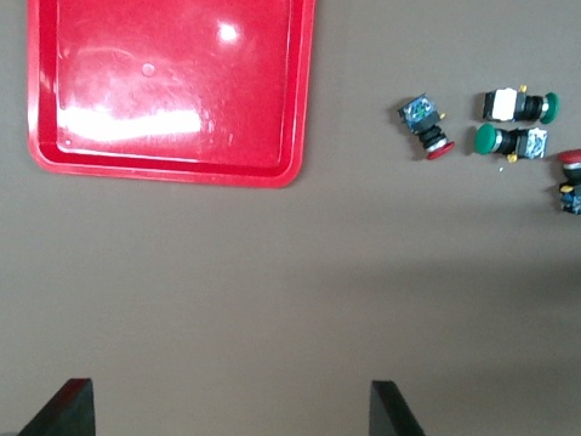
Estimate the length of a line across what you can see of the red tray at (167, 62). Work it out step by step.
Physical size ≈ 33.6 cm
Edge pixels: (27, 54), (310, 76)
Apparent size = √((310 - 27)² + (76 - 54)²) = 284 px
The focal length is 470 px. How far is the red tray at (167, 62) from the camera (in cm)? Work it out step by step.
Distance = focal length · physical size / apparent size = 470 · 33.6 / 284 = 55.6 cm
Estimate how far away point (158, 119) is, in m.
0.59
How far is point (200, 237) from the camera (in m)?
0.62
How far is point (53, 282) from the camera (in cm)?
62.4
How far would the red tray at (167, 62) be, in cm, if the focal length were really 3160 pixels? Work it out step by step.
Distance = focal length · physical size / apparent size = 3160 · 33.6 / 284 = 373.9 cm
